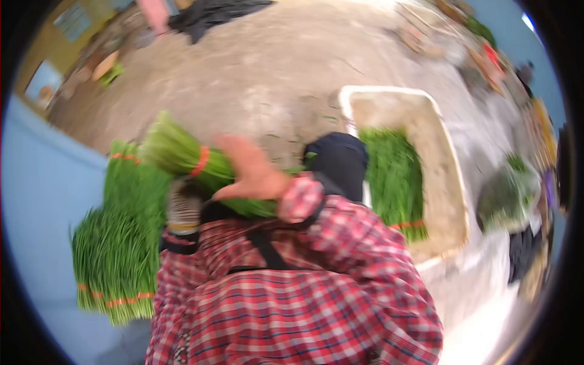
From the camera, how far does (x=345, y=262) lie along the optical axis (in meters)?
0.265

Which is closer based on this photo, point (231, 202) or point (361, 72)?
point (231, 202)

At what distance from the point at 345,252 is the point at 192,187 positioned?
0.309 meters

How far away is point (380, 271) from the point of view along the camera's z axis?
0.204 metres

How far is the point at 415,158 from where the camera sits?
0.724 meters

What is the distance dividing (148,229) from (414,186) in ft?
3.965

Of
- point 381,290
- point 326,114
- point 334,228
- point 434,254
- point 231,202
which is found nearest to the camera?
point 381,290

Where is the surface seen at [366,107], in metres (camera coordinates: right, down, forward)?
(0.348, -0.283, 0.731)

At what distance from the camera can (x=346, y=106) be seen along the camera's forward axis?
0.579 metres

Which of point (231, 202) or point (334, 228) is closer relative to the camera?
point (334, 228)

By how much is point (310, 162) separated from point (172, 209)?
35.1 centimetres

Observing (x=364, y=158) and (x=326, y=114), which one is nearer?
(x=364, y=158)

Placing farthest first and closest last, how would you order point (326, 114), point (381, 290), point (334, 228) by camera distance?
point (326, 114), point (334, 228), point (381, 290)

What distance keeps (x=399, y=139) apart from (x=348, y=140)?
0.459 meters

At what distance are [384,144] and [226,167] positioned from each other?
2.350 feet

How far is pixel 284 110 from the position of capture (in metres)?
0.985

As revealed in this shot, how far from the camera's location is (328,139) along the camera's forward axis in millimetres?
475

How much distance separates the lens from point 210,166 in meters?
0.314

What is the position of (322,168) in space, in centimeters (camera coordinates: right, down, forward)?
(8.7, -0.8, 46.6)

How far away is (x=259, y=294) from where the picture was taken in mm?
196

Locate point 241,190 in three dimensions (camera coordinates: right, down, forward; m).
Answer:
(-0.073, 0.030, 0.294)

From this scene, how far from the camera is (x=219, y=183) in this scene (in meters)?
0.327

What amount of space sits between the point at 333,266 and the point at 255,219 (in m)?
0.216
